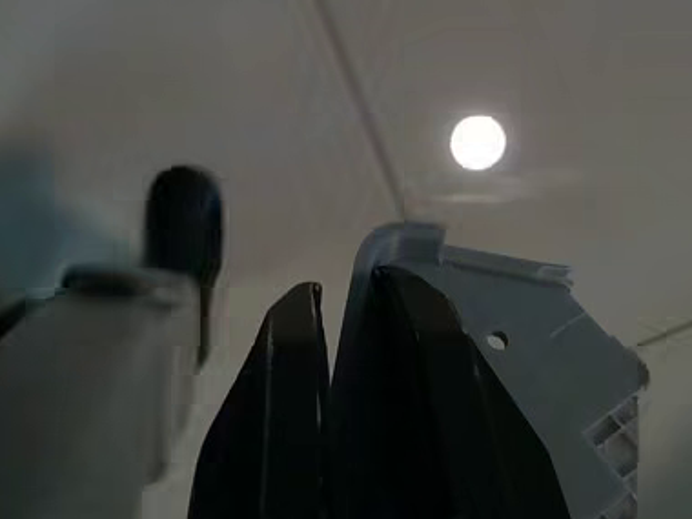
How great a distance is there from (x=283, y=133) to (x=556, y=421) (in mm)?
573

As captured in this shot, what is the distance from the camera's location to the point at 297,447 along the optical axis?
7.5 cm

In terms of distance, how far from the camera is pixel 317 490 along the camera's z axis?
0.235 feet

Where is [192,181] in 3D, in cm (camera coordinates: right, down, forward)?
(-11.4, -5.9, 53.5)

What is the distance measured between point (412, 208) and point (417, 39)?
0.153 m

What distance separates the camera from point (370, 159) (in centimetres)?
66.9

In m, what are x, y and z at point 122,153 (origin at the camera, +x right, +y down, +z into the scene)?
(-0.200, -0.095, 0.641)

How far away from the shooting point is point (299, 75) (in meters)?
0.650

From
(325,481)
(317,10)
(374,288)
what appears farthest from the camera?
(317,10)

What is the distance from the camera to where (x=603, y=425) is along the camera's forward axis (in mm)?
109

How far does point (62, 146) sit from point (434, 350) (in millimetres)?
617

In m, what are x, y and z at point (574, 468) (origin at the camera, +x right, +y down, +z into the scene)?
(0.030, 0.027, 0.101)

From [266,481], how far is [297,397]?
0.011 meters

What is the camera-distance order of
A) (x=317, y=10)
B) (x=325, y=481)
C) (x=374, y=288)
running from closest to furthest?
(x=325, y=481), (x=374, y=288), (x=317, y=10)

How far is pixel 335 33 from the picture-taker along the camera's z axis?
0.645 meters

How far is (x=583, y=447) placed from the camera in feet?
0.342

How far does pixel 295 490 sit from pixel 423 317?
0.030 m

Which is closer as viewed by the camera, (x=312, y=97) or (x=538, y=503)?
(x=538, y=503)

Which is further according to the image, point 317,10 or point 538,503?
point 317,10

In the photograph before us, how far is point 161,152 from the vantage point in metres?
0.645

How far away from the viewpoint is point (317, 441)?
0.247ft

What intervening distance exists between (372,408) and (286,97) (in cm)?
58.2

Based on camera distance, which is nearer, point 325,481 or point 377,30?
point 325,481
